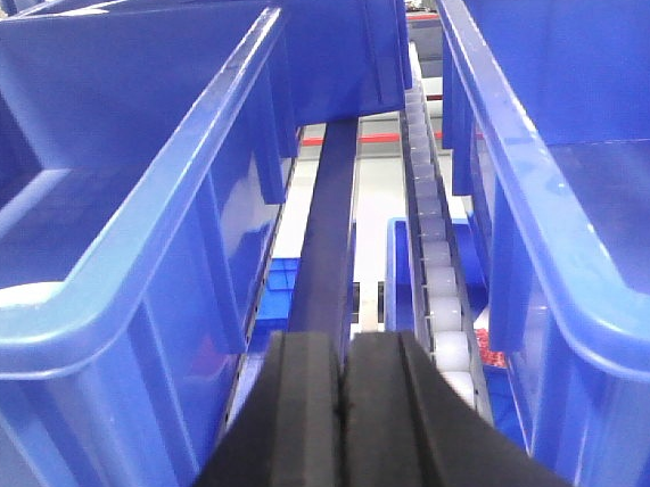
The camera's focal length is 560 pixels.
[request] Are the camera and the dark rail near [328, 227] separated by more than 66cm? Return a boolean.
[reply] false
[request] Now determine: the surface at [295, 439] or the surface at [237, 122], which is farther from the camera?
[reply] surface at [237, 122]
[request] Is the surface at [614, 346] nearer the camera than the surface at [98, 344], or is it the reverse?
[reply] surface at [614, 346]
